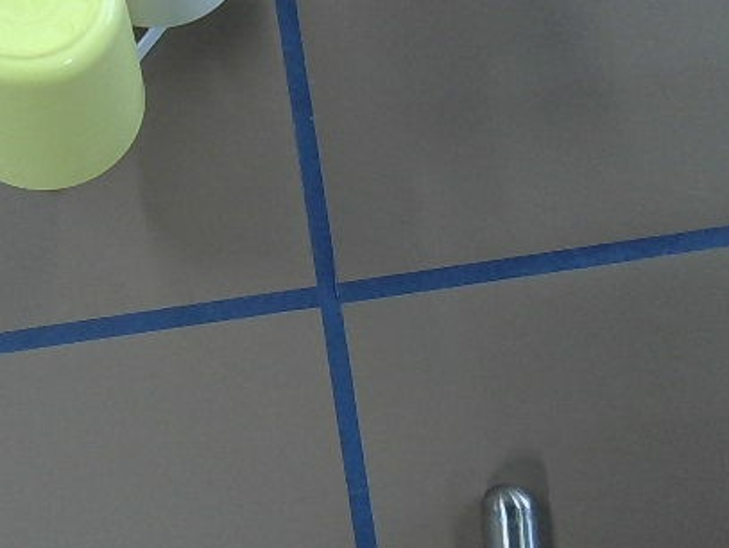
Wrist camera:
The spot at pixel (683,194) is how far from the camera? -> approx. 40.5 cm
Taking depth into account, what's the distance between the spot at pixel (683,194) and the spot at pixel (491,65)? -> approx. 10.8 cm
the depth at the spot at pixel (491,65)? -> approx. 39.9 cm
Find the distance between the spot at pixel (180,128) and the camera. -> approx. 38.6 cm
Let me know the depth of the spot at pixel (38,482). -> approx. 37.7 cm
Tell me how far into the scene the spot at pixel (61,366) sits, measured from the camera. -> approx. 37.9 cm
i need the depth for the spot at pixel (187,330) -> approx. 38.4 cm
